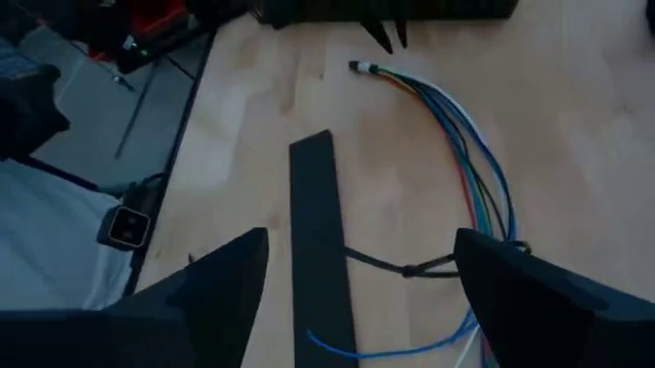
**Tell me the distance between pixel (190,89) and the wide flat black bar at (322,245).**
43.1 centimetres

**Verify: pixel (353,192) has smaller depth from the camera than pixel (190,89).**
yes

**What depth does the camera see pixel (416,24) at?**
Looks like 39.1 centimetres.

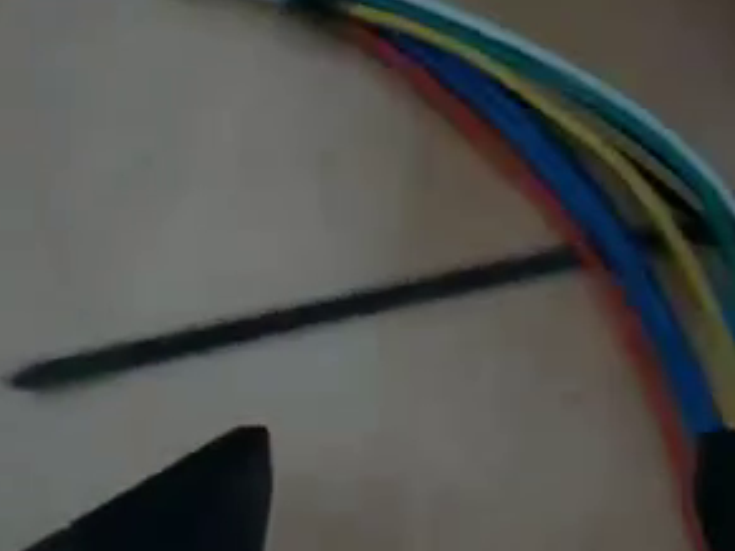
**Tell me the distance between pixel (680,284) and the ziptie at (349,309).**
6.4 centimetres

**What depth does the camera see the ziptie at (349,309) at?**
Looks like 15.2 centimetres.

